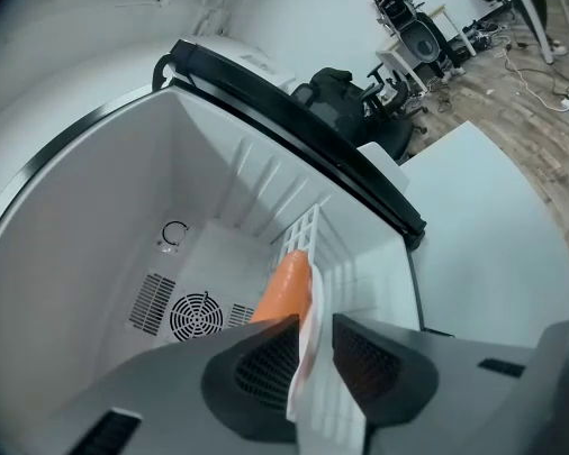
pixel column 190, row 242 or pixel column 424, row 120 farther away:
pixel column 424, row 120
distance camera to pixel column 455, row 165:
230 mm
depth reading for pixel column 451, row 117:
935 mm
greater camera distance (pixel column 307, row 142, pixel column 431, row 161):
pixel column 431, row 161
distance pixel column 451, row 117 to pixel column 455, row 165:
1624 mm
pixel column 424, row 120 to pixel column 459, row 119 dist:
444 mm
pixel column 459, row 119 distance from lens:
850 mm
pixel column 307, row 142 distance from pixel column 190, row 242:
252 mm
